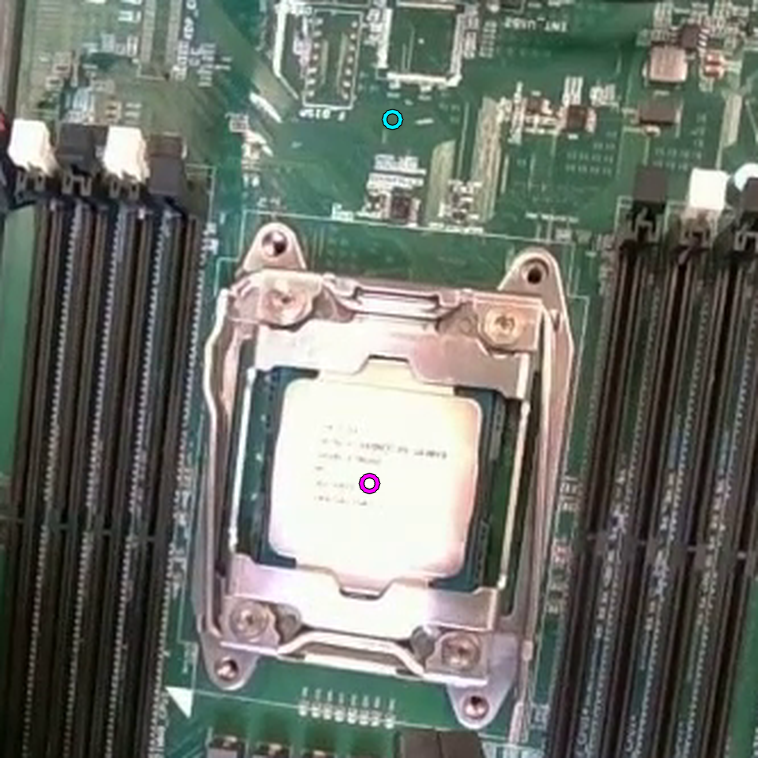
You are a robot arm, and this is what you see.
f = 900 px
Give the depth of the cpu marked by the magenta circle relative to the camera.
I'd estimate 19.1 centimeters.
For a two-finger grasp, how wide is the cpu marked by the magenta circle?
That'd be about 4.4 centimeters.
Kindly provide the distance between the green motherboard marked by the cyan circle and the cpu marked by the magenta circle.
About 7.9 centimeters.
